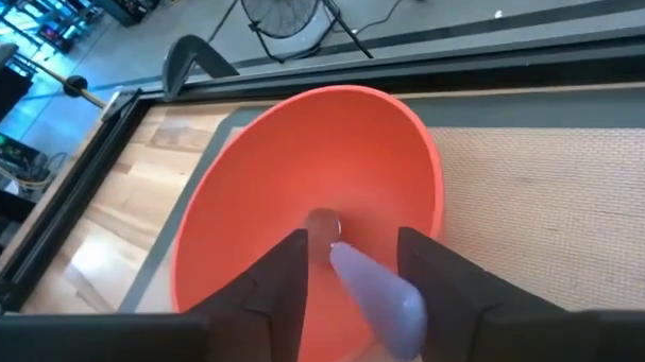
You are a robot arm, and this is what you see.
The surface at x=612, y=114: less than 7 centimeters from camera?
no
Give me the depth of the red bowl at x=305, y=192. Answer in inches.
Close to 9.1 inches.
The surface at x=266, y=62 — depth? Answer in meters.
Maybe 2.191 meters.
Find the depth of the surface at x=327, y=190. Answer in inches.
Roughly 8.9 inches from the viewpoint.
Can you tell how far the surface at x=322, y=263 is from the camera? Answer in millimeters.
Somewhere near 207 millimeters.
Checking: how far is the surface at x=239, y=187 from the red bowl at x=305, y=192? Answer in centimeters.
Approximately 4.3 centimeters.
